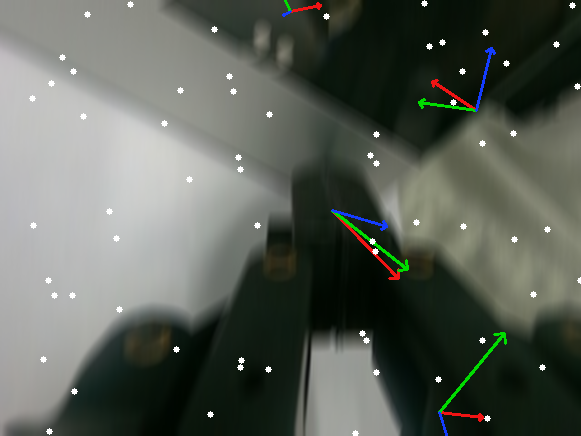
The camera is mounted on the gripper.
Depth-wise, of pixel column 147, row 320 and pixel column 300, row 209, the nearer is pixel column 147, row 320.
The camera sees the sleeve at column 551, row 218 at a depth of 6.0 inches.
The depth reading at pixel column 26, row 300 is 3.1 inches.
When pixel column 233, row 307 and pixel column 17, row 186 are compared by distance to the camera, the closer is pixel column 233, row 307.
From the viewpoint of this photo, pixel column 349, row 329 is 3.4 inches away.
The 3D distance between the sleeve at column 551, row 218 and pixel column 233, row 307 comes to 5.6 inches.
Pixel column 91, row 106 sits 4.0 inches from the camera.
